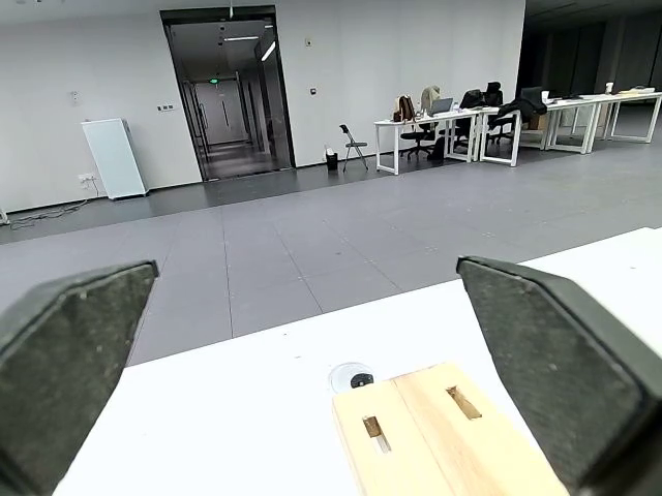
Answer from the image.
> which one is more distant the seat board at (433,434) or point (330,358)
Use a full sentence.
From the camera's viewpoint, the farther of the seat board at (433,434) and point (330,358) is point (330,358).
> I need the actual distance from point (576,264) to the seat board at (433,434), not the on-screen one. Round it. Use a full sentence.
The vector from point (576,264) to the seat board at (433,434) has a length of 17 inches.
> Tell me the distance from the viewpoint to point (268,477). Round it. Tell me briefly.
Looking through the camera, point (268,477) is about 11 inches away.
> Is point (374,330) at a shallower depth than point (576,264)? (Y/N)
Y
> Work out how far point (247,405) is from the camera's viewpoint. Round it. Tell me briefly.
Along the camera's viewing axis, point (247,405) is 14 inches out.
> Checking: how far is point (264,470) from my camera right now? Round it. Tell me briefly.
Point (264,470) appears at a camera distance of 11 inches.
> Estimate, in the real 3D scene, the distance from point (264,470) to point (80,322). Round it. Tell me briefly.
From point (264,470) to point (80,322) it is 11 inches.
